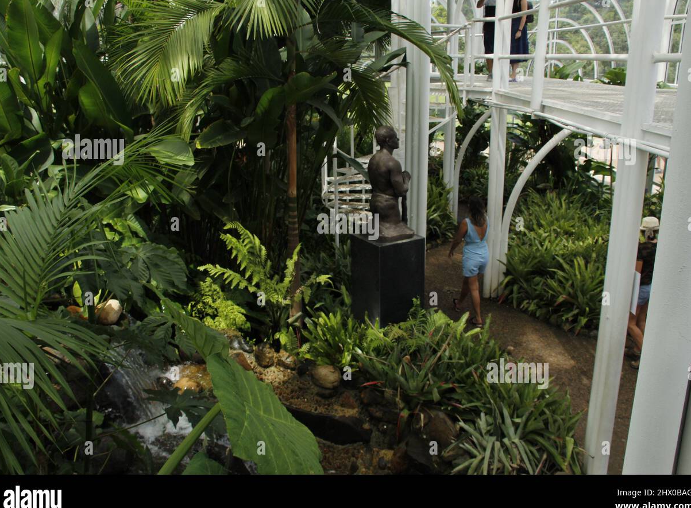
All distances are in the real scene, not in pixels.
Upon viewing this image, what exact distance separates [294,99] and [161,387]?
8.29ft

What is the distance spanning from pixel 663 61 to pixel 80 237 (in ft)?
9.86

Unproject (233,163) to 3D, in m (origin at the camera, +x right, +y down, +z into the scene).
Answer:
(-1.08, -0.87, 5.84)

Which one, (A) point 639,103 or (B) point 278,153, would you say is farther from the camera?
(B) point 278,153

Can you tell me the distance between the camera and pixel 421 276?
5.77 meters

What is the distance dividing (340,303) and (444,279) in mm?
2277

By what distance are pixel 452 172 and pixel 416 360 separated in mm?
6326

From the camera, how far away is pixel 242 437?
5.28ft

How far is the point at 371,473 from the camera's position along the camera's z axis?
4334 millimetres

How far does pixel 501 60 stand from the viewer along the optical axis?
7310mm

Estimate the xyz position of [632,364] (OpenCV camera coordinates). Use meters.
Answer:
(2.90, 1.12, 6.13)

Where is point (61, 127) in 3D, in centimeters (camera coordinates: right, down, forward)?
(-265, -118, 565)

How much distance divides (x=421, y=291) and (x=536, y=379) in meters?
1.31

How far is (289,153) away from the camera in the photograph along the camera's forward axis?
213 inches

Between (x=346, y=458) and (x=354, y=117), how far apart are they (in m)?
3.06

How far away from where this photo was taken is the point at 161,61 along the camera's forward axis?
449 centimetres

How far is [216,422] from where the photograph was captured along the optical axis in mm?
2497

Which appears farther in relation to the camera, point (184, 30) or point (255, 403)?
point (184, 30)

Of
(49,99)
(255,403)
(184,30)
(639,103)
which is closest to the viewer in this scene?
(255,403)

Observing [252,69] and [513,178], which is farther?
[513,178]

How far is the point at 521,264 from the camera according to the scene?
753 cm

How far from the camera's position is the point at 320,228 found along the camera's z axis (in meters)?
7.55

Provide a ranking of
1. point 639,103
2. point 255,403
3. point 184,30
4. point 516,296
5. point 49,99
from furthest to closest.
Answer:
point 516,296
point 49,99
point 184,30
point 639,103
point 255,403
